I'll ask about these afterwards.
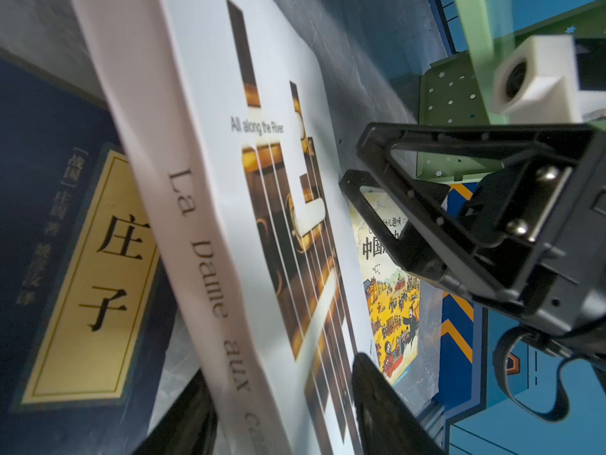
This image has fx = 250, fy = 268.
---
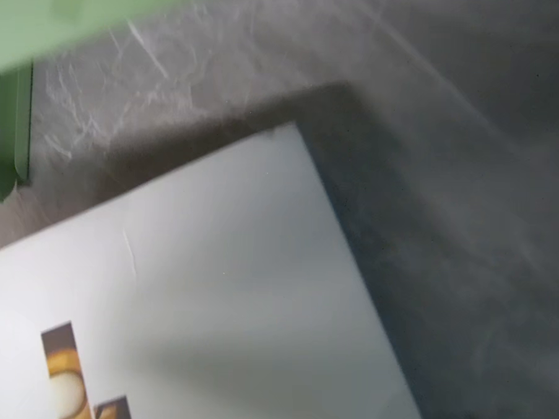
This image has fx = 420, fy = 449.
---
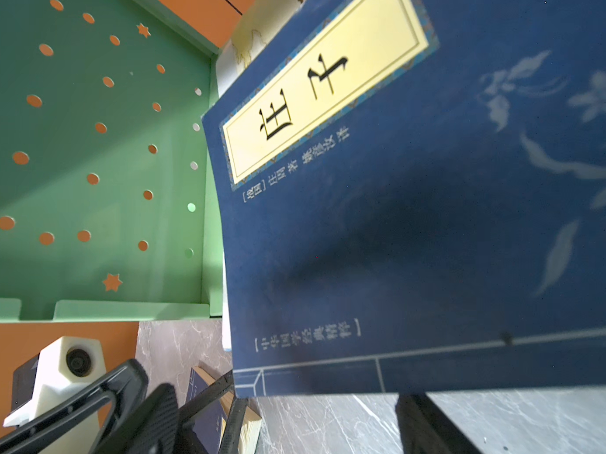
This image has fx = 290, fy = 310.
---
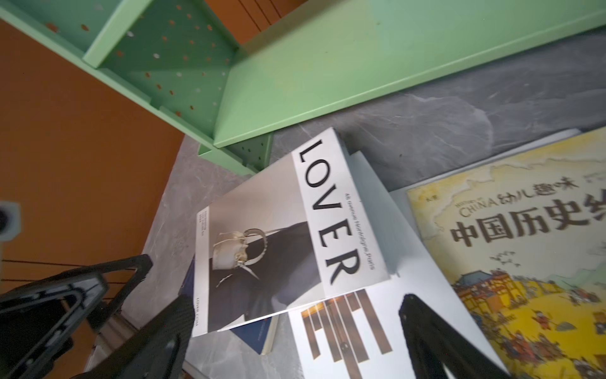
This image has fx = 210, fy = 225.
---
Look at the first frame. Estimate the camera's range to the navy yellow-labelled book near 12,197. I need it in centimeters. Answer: 8.2
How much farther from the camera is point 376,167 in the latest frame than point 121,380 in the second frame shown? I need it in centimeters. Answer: 18.9
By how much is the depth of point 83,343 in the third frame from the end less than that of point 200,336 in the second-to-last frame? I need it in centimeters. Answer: 28.0
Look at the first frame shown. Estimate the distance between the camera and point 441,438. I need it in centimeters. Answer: 58.0
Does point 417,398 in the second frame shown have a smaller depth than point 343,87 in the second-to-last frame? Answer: No.
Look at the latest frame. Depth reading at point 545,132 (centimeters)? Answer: 21.6
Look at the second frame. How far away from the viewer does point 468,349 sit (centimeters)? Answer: 12.8
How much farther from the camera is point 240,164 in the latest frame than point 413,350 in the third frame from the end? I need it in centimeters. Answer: 23.6
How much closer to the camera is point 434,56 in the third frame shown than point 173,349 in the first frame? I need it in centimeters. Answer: 4.4
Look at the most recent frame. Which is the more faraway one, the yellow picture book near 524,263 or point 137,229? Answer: point 137,229
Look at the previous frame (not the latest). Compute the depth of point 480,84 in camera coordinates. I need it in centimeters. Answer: 8.3
